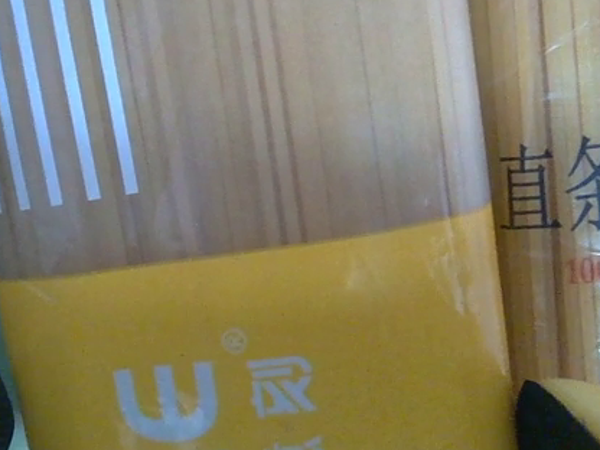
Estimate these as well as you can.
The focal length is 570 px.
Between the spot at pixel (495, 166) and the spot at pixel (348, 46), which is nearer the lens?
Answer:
The spot at pixel (348, 46)
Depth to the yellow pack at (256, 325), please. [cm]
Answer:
~7.4 cm
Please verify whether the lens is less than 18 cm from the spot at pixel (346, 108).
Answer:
Yes
